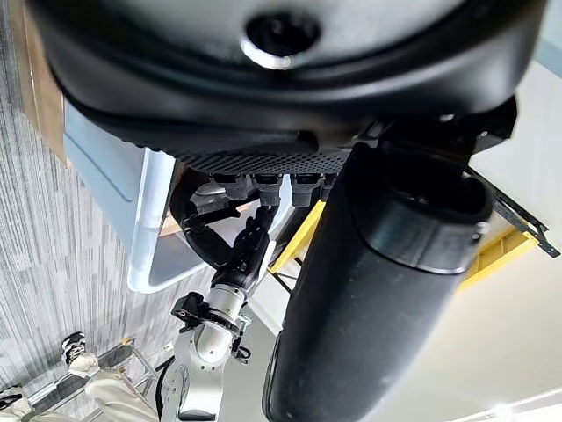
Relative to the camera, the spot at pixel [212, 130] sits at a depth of seven centimetres.
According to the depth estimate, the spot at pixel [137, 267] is thirty-nine centimetres from the camera.
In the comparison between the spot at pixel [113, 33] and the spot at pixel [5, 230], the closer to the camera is the spot at pixel [113, 33].
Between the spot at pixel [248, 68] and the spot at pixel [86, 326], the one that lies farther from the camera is the spot at pixel [86, 326].
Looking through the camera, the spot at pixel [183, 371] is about thirty-two centimetres away.
